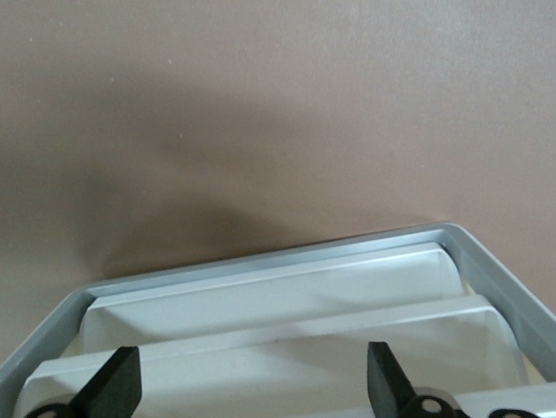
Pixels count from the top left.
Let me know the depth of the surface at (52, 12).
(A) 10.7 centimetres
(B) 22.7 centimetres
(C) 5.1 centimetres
(B) 22.7 centimetres
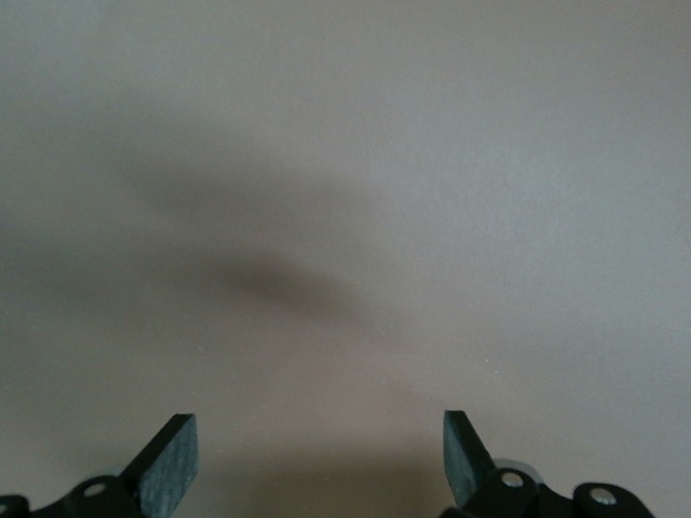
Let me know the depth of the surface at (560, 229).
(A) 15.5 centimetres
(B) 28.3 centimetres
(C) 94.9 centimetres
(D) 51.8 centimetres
(B) 28.3 centimetres
